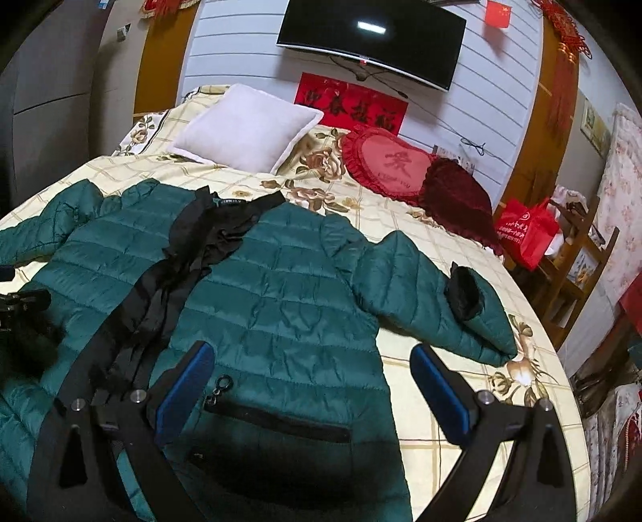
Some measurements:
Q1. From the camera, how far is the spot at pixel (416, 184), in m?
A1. The camera is 0.870 meters from the spot at pixel (416, 184).

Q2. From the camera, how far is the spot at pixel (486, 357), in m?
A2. The camera is 0.262 meters from the spot at pixel (486, 357).

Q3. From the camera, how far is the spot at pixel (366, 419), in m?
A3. The camera is 0.165 meters from the spot at pixel (366, 419).

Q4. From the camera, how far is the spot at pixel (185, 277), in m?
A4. The camera is 0.237 meters from the spot at pixel (185, 277).

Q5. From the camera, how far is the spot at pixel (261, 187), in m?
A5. The camera is 0.560 meters from the spot at pixel (261, 187).

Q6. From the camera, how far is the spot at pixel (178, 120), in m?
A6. The camera is 0.711 meters from the spot at pixel (178, 120).

